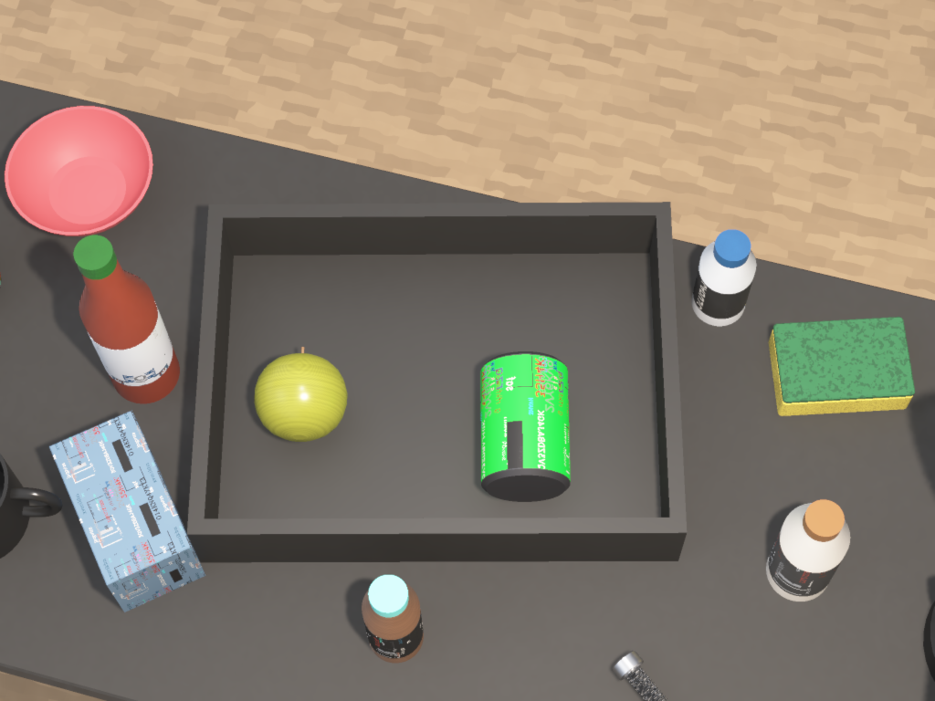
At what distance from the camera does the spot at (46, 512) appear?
154 cm
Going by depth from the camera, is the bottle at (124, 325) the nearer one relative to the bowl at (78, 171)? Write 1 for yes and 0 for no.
1
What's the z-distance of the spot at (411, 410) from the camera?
160 cm
